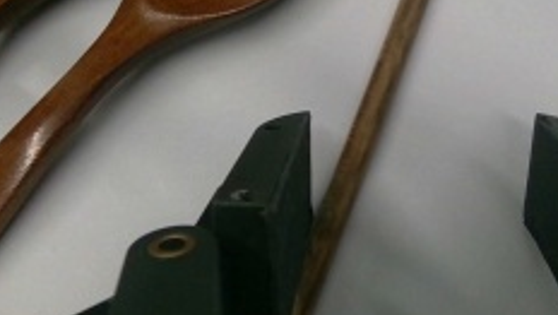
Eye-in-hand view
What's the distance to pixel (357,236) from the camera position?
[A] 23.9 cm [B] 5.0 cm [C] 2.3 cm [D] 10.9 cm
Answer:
D
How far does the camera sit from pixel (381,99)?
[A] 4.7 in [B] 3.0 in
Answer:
A
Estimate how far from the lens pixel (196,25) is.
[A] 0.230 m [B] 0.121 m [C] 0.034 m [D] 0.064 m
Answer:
B
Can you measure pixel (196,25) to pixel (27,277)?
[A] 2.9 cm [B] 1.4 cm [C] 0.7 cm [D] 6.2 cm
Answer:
D
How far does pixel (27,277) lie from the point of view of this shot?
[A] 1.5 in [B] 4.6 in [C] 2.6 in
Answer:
B
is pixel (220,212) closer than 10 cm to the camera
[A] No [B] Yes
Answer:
B
